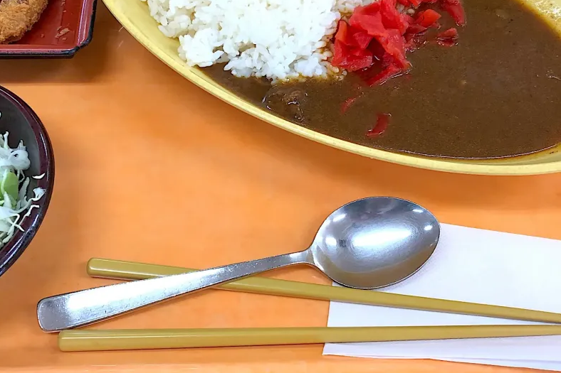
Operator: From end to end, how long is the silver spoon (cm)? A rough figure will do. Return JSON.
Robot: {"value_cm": 18}
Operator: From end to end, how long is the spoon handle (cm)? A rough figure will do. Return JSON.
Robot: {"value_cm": 12}
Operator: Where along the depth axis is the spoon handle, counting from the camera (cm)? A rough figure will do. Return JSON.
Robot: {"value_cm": 35}
